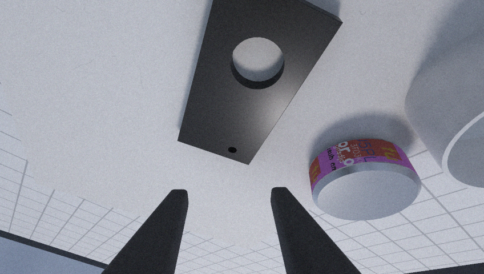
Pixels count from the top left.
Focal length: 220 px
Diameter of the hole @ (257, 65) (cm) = 3.5
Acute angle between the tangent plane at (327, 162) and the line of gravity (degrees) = 0
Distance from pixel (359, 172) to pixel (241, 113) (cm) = 10.0
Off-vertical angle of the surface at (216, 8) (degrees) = 90
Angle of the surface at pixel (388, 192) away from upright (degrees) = 90
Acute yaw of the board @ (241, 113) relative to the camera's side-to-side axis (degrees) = 69
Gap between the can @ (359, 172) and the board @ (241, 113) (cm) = 5.3
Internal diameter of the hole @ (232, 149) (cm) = 0.8
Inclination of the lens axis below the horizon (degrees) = 47
